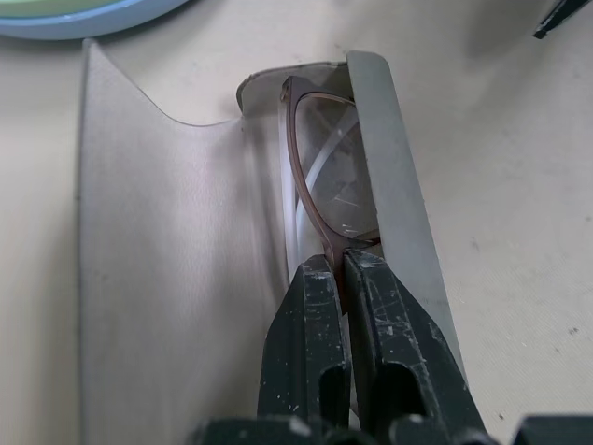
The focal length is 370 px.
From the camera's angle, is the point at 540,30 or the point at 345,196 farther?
the point at 540,30

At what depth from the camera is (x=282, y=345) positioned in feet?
0.216

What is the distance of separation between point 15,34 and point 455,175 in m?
0.193

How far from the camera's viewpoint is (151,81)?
15.5cm

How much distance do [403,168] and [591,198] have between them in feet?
0.266

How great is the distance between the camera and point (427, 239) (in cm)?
10.7

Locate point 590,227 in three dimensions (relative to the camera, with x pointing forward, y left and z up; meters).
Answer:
(0.134, -0.108, -0.002)

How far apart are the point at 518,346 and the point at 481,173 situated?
0.209 ft

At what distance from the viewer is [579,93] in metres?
0.150

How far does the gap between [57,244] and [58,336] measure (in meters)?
0.033

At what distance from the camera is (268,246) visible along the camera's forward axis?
0.414ft

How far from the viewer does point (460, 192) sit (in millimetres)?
139

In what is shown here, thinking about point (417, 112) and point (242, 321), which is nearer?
point (242, 321)

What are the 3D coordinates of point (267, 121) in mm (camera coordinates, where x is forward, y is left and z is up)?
(137, 11, 38)

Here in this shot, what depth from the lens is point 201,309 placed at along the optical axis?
119 mm

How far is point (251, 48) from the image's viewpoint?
0.525 ft

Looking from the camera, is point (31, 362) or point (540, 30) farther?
point (540, 30)

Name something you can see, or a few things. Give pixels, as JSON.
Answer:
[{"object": "glasses", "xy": [325, 184]}]
